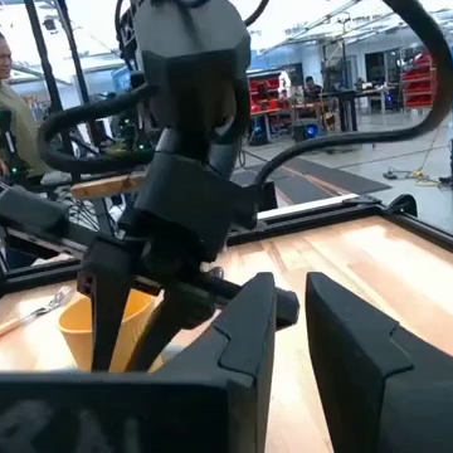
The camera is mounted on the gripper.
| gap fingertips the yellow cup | 31.3 cm |
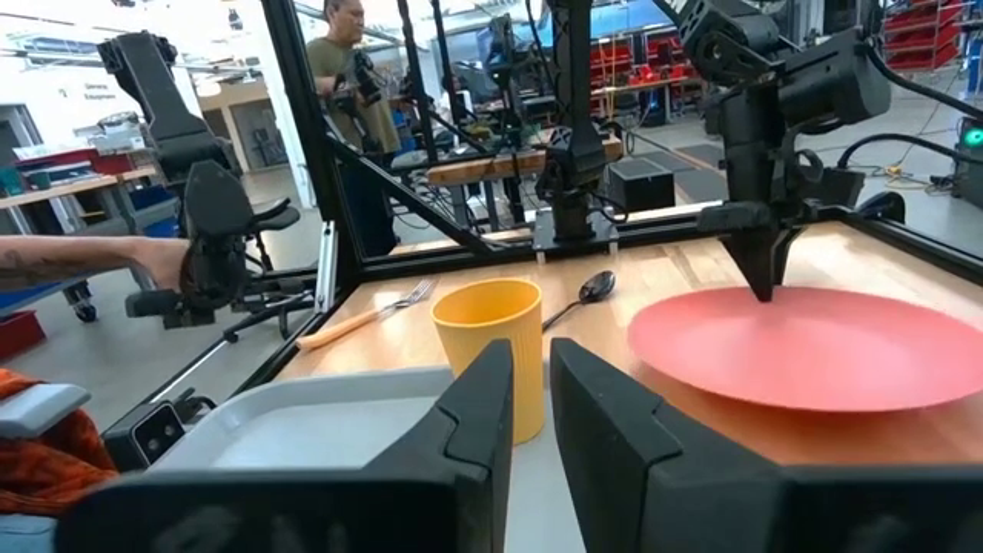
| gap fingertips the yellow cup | 29.8 cm |
